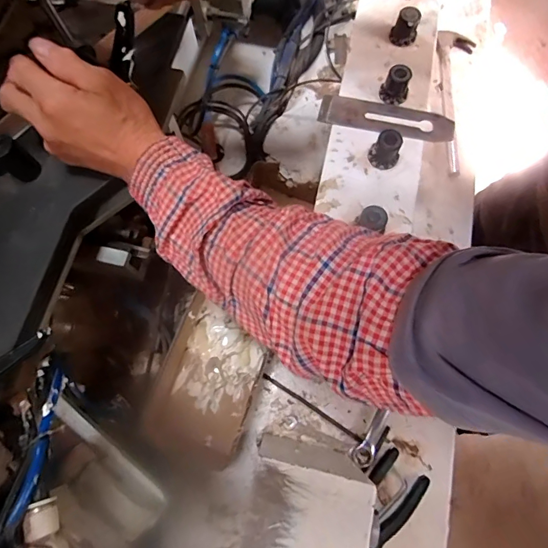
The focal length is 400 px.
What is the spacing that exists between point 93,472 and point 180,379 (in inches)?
10.53

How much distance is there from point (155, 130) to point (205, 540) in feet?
1.771

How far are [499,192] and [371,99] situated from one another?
0.872 ft

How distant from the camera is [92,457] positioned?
342mm

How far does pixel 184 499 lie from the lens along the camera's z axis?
58.5 centimetres

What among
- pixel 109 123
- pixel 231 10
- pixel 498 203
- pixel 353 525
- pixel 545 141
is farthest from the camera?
pixel 545 141

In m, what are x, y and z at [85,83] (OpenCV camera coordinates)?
(-0.150, -0.152, 0.308)

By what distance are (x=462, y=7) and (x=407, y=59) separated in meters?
0.395

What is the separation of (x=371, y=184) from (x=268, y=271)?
0.898 ft

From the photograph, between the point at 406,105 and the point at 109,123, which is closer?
the point at 109,123

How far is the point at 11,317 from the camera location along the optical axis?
0.343m

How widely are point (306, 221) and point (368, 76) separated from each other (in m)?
0.343

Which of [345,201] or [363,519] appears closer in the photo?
[363,519]

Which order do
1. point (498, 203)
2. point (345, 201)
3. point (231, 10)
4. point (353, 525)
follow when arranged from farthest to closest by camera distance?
1. point (498, 203)
2. point (231, 10)
3. point (345, 201)
4. point (353, 525)

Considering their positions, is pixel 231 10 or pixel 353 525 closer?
pixel 353 525

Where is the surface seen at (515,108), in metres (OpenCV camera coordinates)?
(0.939, -0.646, 1.534)

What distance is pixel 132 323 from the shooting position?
0.639 m

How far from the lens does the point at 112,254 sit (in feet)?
1.419

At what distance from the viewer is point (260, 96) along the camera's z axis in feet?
2.346

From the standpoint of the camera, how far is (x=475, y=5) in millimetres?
784

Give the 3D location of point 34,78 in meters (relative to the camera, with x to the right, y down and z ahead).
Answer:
(-0.188, -0.154, 0.302)

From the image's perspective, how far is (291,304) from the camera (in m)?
0.269

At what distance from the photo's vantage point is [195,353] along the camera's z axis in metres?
0.600
